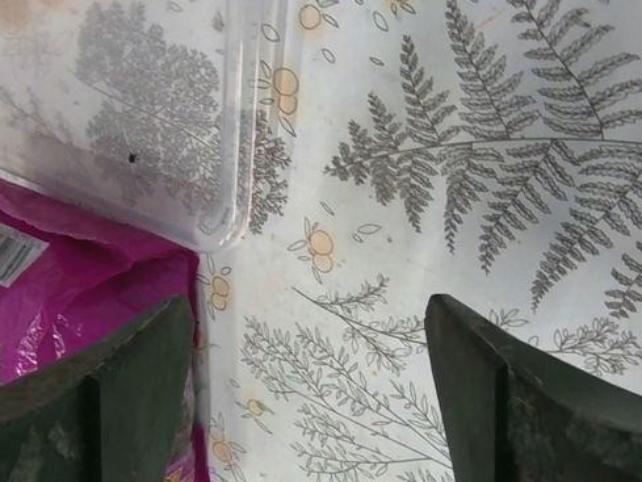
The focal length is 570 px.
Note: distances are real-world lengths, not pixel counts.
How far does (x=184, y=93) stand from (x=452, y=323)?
0.517ft

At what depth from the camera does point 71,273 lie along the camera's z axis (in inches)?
8.47

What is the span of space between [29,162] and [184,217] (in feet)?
0.40

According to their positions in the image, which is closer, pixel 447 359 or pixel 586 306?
pixel 447 359

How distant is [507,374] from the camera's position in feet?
0.30

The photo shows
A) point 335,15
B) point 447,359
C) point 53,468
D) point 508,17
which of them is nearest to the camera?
point 53,468

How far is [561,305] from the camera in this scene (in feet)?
0.56

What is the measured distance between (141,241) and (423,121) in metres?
0.13

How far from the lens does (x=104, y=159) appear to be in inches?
10.75

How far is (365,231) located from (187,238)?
92 millimetres

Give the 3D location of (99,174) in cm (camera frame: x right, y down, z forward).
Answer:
(-11.0, -3.3, 27.7)

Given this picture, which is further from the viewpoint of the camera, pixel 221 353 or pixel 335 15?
pixel 221 353

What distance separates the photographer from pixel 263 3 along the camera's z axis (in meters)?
0.20

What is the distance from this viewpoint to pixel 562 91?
0.15m

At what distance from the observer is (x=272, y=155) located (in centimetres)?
21.6

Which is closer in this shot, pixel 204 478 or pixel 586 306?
pixel 586 306

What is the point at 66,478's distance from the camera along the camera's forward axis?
0.247 ft

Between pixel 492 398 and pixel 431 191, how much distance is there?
0.10 metres

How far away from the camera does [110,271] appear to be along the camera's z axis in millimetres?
217

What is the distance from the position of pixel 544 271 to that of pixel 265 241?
0.351 ft

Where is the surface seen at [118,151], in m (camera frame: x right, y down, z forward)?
(-0.096, -0.042, 0.265)

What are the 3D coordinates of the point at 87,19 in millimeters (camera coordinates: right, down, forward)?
(-106, -100, 253)

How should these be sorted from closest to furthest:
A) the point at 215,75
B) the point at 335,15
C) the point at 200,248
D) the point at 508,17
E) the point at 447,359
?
1. the point at 447,359
2. the point at 508,17
3. the point at 335,15
4. the point at 215,75
5. the point at 200,248
